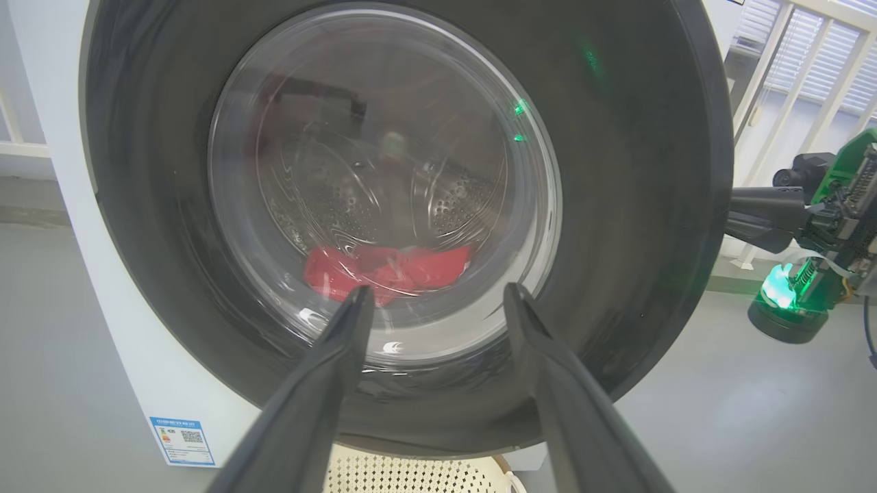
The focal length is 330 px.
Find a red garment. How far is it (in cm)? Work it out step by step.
Pixel: (397, 272)
Edges: (304, 275), (459, 275)
Size in pixels = 459 - 304 = 155 px
Actual size ≈ 18.5 cm
Depth = focal length * actual size / size in pixels = 330 * 18.5 / 155 = 39.4 cm
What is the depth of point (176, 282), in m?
0.310
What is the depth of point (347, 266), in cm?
41.1
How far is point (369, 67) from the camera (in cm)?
29.8
